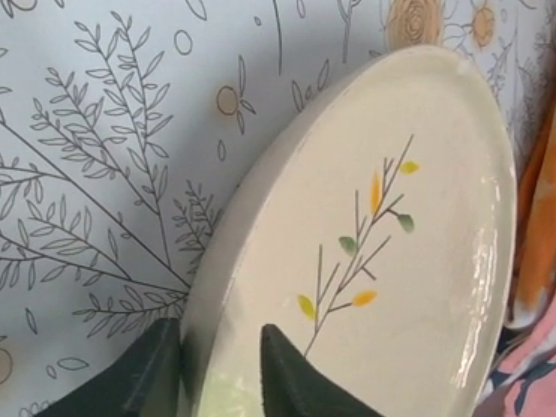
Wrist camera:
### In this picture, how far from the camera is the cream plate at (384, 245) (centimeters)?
About 23.0 cm

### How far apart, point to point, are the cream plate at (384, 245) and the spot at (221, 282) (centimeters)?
About 9.4 cm

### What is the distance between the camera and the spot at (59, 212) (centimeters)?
About 14.1 cm

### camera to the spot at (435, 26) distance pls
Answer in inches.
About 9.9 in

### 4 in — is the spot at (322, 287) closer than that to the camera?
Nope

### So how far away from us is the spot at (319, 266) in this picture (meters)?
About 0.201 m

